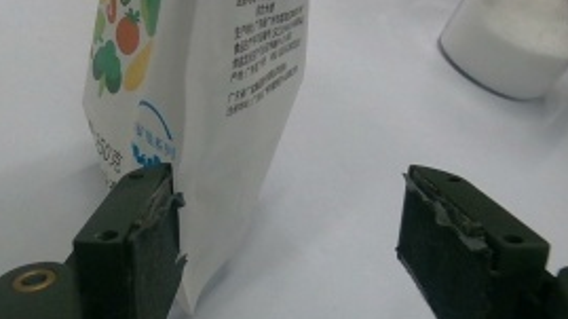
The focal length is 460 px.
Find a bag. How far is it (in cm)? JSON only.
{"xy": [195, 72], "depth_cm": 8.5}
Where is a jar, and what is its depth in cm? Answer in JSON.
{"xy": [541, 3], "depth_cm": 25.0}
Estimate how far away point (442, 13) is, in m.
0.351
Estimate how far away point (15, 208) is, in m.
0.143
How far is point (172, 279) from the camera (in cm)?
9.7
